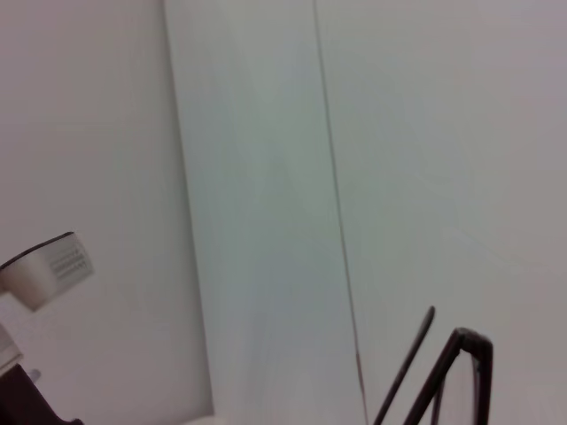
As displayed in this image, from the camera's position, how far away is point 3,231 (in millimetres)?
833

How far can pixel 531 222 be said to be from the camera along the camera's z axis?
0.441 meters

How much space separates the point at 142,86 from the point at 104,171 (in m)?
0.169

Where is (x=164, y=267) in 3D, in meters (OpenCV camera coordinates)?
(-0.230, 0.099, 0.985)

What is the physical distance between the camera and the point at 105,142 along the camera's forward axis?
92.9 centimetres

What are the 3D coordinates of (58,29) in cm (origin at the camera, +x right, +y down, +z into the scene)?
(-37.5, -30.0, 88.0)

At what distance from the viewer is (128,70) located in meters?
0.950

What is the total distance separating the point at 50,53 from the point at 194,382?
0.629m

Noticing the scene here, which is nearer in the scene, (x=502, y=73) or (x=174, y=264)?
(x=502, y=73)

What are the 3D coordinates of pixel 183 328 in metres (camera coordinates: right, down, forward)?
(-0.197, 0.215, 1.004)

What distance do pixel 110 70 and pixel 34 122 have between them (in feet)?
0.517

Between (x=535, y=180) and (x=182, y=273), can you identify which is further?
(x=182, y=273)

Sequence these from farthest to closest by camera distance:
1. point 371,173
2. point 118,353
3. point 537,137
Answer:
point 118,353 → point 371,173 → point 537,137

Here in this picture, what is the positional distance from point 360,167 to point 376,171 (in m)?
0.026

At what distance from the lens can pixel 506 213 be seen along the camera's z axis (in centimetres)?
46.1

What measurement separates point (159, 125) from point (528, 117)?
27.86 inches

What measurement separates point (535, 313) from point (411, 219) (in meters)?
0.150

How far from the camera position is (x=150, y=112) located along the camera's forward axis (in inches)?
38.44

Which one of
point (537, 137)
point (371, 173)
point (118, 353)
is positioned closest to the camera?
point (537, 137)

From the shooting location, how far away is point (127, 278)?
94.4cm

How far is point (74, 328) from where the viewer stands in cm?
89.2

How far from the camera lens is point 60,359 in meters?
0.878

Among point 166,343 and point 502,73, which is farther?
point 166,343
